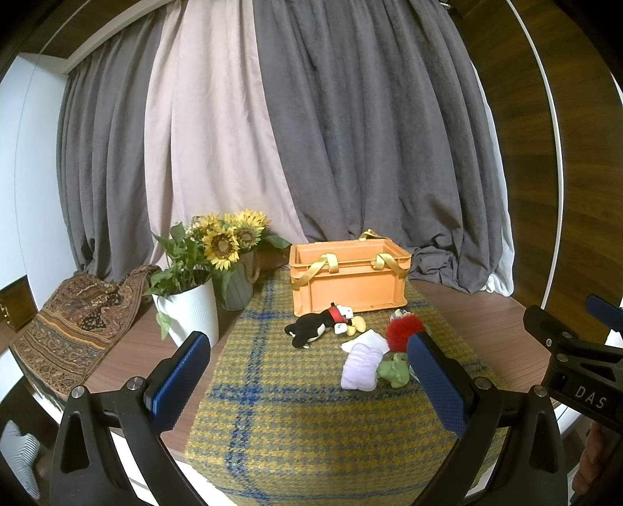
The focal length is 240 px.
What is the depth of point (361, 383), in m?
0.325
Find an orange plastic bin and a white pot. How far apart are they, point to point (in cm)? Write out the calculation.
Orange plastic bin: at (360, 274), depth ≈ 54.7 cm
White pot: at (191, 310), depth ≈ 41.9 cm
Offset in the image plane ≈ 35.2 cm
Depth offset = 54.7 − 41.9 = 12.8 cm
Straight-line distance = √(offset in the image plane² + depth offset²) = √(35.2² + 12.8²) = 37.5 cm
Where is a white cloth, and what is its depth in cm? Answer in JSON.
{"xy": [362, 362], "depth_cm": 34.6}
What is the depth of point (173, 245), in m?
0.438
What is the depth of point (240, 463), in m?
0.223
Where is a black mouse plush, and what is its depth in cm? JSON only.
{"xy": [310, 325], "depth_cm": 46.6}
